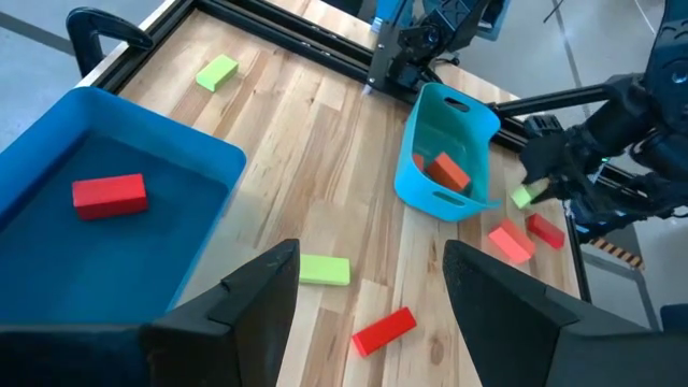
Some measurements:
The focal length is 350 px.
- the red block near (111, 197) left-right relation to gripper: Left.
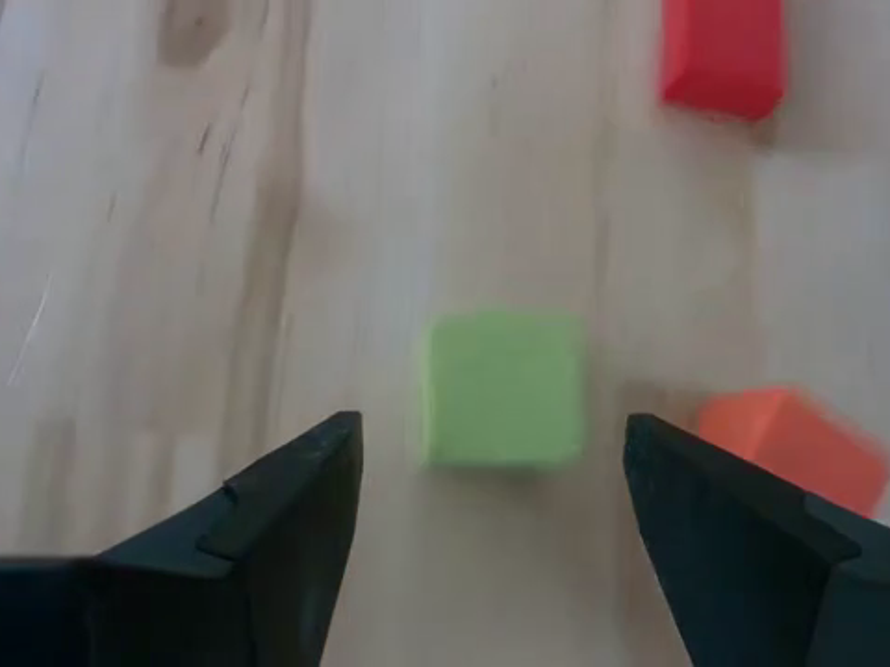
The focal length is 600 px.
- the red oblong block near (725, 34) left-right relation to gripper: Right.
